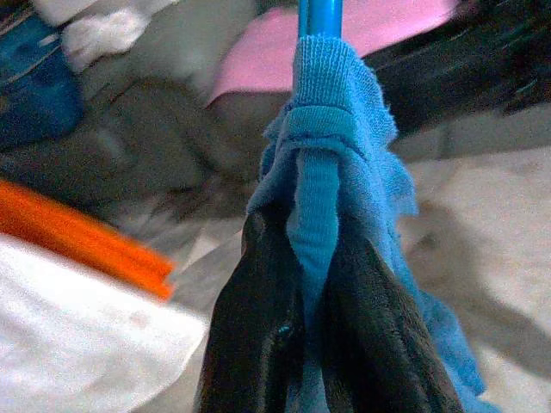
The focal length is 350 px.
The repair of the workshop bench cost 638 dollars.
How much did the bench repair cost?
The bench repair cost 638 dollars.
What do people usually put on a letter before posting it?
A postage stamp
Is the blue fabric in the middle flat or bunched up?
Bunched up
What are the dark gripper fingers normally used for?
They are used for grasping and holding objects.
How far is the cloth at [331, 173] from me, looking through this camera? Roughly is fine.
70 millimetres
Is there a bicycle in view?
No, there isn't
